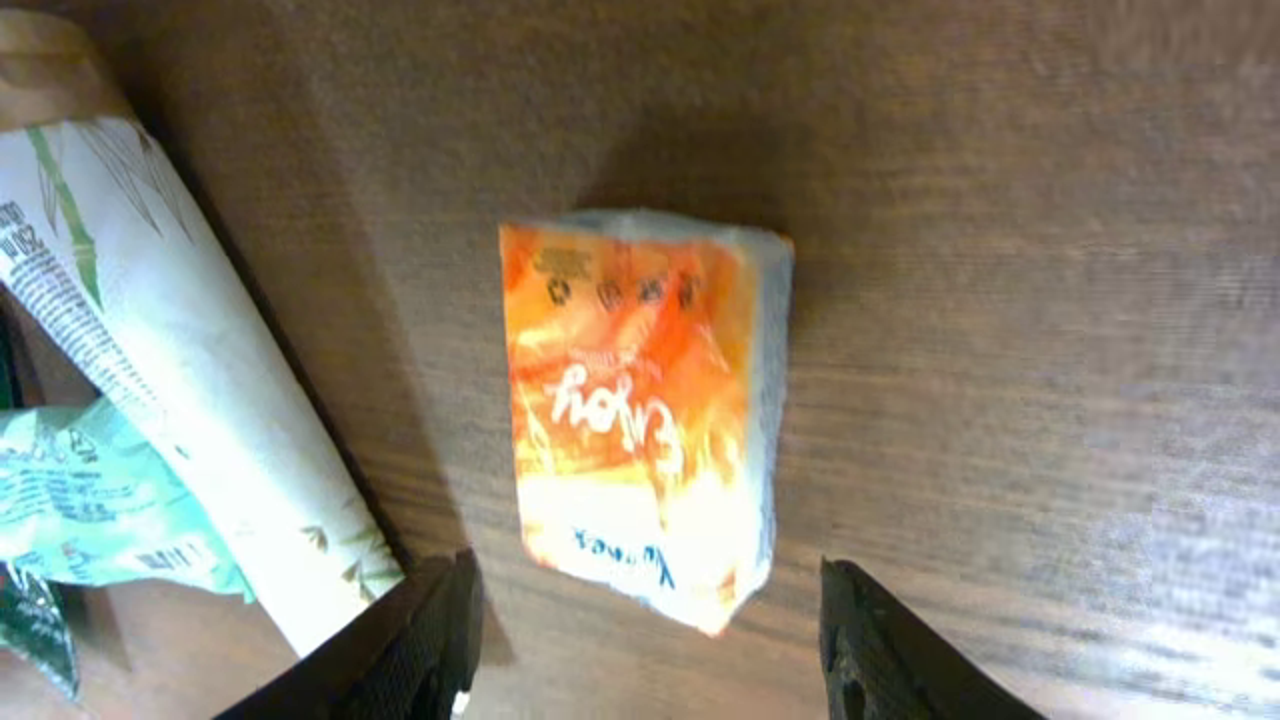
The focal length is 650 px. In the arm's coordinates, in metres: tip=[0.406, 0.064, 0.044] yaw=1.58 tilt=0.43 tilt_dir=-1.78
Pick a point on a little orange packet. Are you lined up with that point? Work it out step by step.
Little orange packet: pixel (641, 409)
Spot straight below the gripper: (682, 523)
Gap right in the image ≈ -0.008 m
Gap up in the image ≈ 0.019 m
Image right, in the arm's axes = (cos(yaw), sin(yaw)) = (cos(1.58), sin(1.58)) = (-0.009, 1.000)
Image up, in the arm's axes = (-sin(yaw), cos(yaw)) = (-1.000, -0.009)
Move = gap right × image right + gap up × image up = -0.008 × (-0.009, 1.000) + 0.019 × (-1.000, -0.009) = (-0.019, -0.008) m
Goal = tip + move = (0.406, 0.064) + (-0.019, -0.008) = (0.387, 0.056) m
Distance to move = √((-0.019)² + (-0.008)²) = 0.021 m
Lined up (within 0.02 m)? 0.021 ≥ 0.02, so no
